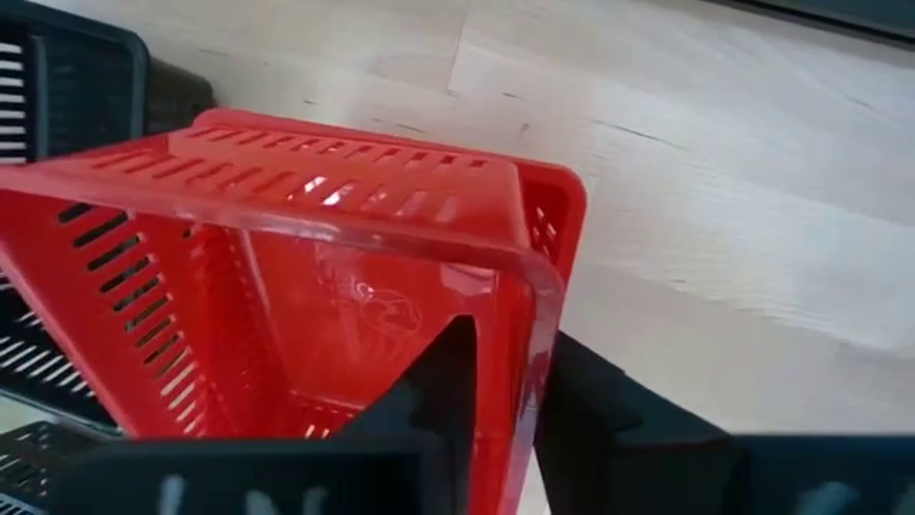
Question: If you had to point to where the black basket at pixel [90, 95] is, would you point right or left of centre?
Answer: left

Question: Viewed in portrait after an anticlockwise quarter-turn, does the red basket at pixel [243, 295] lie toward the top or bottom?
Answer: bottom

